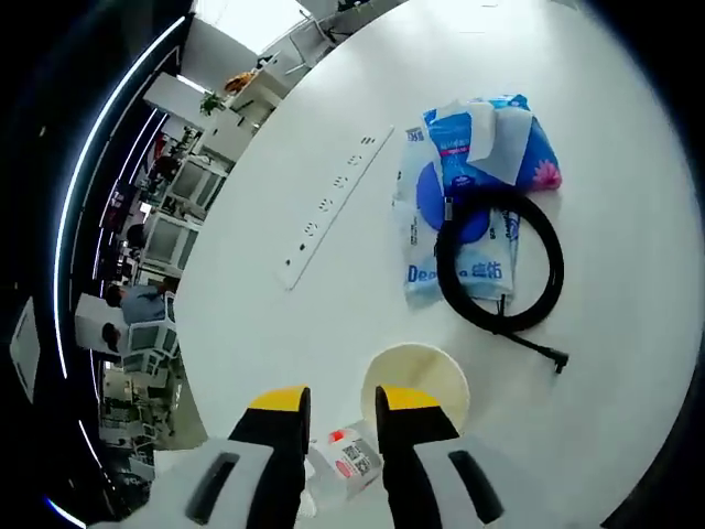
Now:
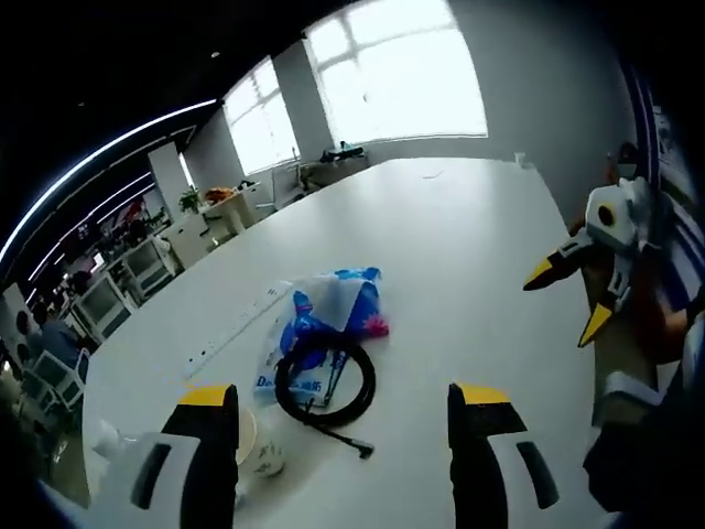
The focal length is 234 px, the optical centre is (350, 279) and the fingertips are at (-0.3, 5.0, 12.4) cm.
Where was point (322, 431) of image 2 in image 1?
[511, 339]
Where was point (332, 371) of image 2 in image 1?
[509, 246]
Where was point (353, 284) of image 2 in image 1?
[514, 115]
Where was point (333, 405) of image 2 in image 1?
[520, 297]
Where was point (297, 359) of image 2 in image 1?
[457, 230]
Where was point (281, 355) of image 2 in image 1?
[429, 226]
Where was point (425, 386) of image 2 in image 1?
[618, 256]
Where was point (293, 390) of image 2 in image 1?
[465, 281]
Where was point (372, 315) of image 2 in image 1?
[544, 162]
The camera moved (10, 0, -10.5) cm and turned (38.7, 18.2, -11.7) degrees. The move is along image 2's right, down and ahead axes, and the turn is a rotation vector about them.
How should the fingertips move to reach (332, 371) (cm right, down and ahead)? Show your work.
Match in image 1: (509, 246)
Lens distortion: too large to triangulate
Depth by eye ~ 28.3 cm
Right of the camera ~ -2.3 cm
Down from the camera ~ 11.8 cm
From the fingertips = (right, down, depth) - fingertips = (-2.3, 11.8, 28.3) - (-0.3, 5.0, 12.4) = (-2.0, 6.8, 15.9) cm
If I closed now, would that point be between the fingertips? no
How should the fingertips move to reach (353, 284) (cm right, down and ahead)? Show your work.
Match in image 1: (514, 115)
Lens distortion: too large to triangulate
Depth by eye ~ 31.5 cm
Right of the camera = (x - centre x) * depth / focal length = (353 - 350) * 31.5 / 234 = 0.4 cm
Down from the camera = (y - centre y) * depth / focal length = (284 - 279) * 31.5 / 234 = 0.7 cm
From the fingertips = (right, down, depth) - fingertips = (0.4, 0.7, 31.5) - (-0.3, 5.0, 12.4) = (0.7, -4.3, 19.1) cm
If I closed now, would that point be between the fingertips? no
